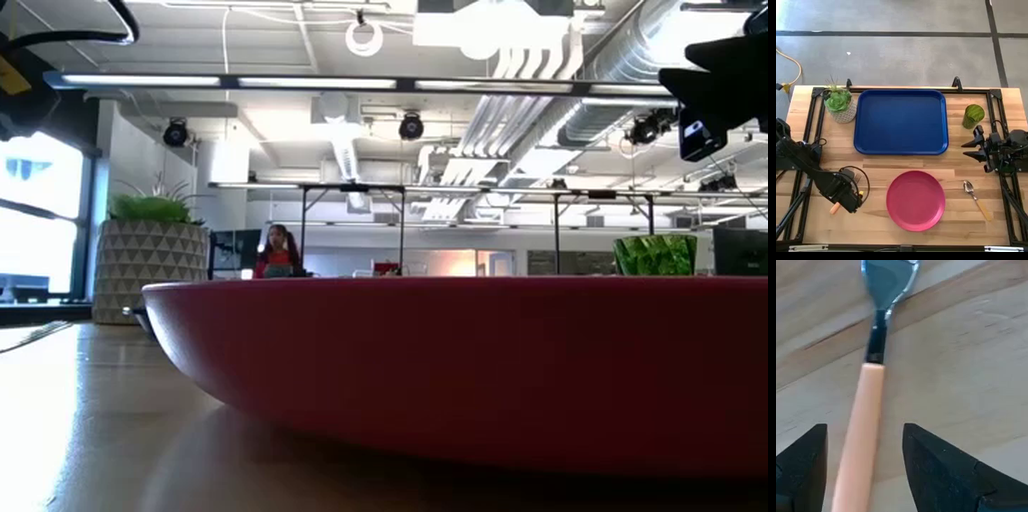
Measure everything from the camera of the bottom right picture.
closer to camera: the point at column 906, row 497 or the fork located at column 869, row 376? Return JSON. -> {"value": "fork located at column 869, row 376"}
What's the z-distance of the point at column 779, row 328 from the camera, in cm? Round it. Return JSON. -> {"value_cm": 13}
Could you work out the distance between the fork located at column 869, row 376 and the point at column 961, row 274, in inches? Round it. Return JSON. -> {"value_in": 2}
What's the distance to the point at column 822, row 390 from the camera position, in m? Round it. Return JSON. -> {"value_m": 0.15}
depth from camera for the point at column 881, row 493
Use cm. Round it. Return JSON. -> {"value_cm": 17}
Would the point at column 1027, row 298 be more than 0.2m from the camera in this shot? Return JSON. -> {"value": false}
